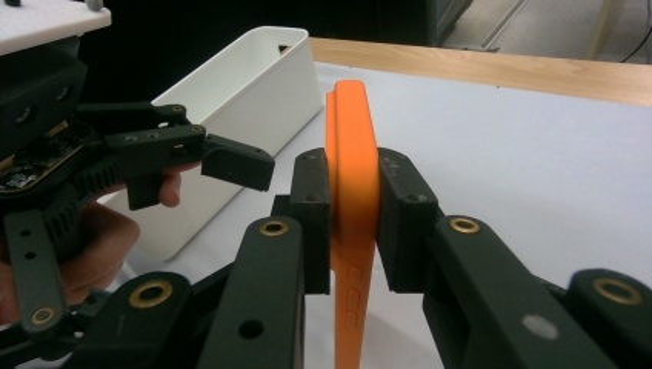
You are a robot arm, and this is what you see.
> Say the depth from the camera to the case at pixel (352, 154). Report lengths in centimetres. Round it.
9 cm.
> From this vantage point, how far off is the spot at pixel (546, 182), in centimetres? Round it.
27 cm.
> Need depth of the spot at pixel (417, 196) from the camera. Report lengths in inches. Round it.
3 in.
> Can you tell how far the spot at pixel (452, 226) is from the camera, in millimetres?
73 mm.
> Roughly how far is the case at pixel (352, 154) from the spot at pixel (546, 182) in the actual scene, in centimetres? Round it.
25 cm.
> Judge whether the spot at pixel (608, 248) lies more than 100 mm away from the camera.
Yes.
